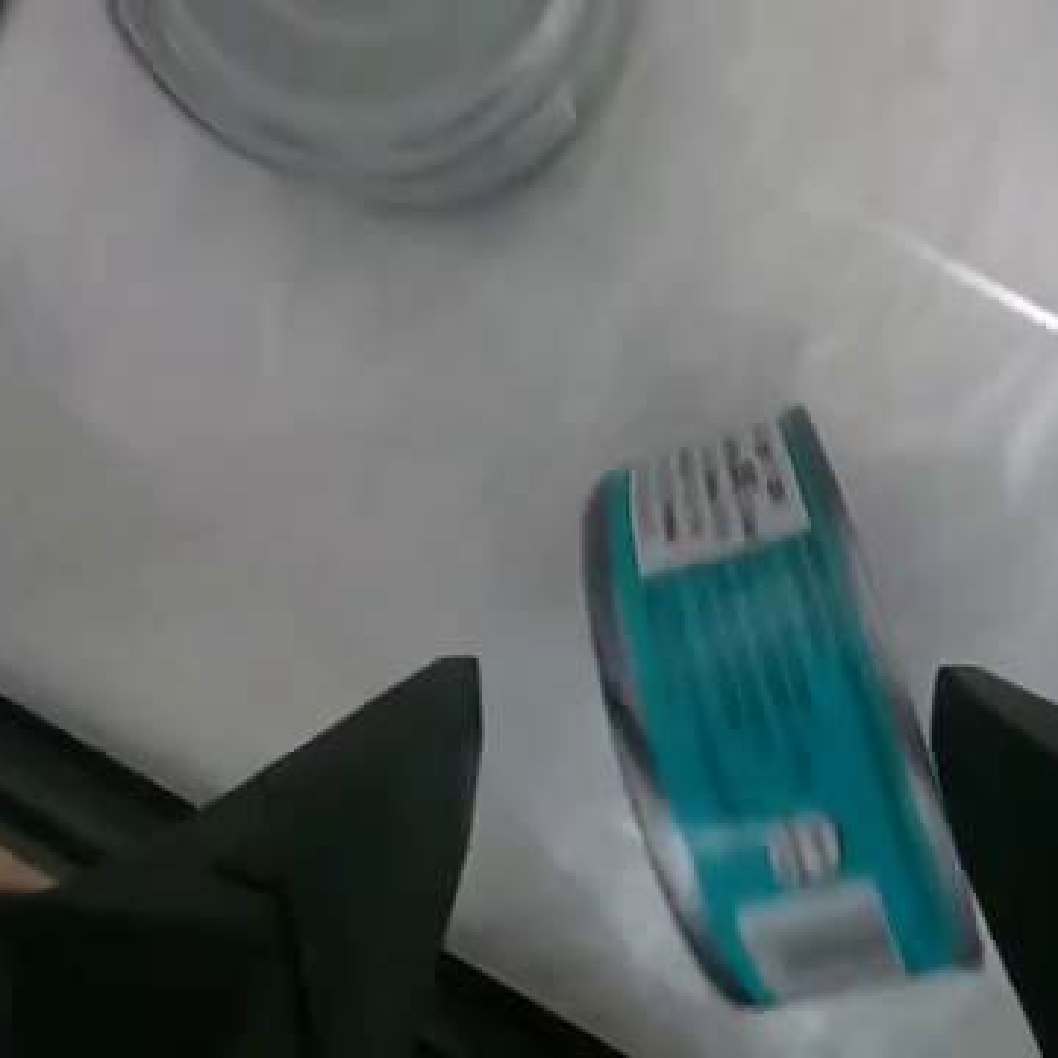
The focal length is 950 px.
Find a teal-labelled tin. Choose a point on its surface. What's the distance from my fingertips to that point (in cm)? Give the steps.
Where the fingertips would meet: pixel (718, 695), depth ≈ 10.9 cm
Teal-labelled tin: pixel (771, 706), depth ≈ 10.4 cm
Forward = object depth - fingertip depth = 10.4 - 10.9 = -0.5 cm
Right of the fingertips ≈ 0.5 cm
Down from the fingertips ≈ 0.0 cm
Total distance = √(forward² + right² + down²) = √((-0.5)² + 0.5² + 0.0²) = 0.7 cm
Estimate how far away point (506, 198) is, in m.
0.185
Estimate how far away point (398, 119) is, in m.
0.148
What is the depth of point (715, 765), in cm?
10.4
